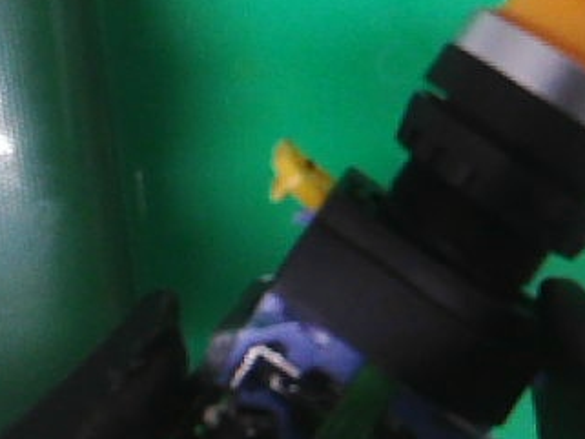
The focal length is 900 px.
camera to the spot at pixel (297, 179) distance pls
approx. 12.5 centimeters
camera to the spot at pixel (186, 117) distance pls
approx. 24.4 centimeters
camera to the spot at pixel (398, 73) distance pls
approx. 25.4 centimeters
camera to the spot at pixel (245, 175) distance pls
approx. 24.8 centimeters
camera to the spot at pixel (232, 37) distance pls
approx. 24.4 centimeters
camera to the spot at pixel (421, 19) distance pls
approx. 25.4 centimeters
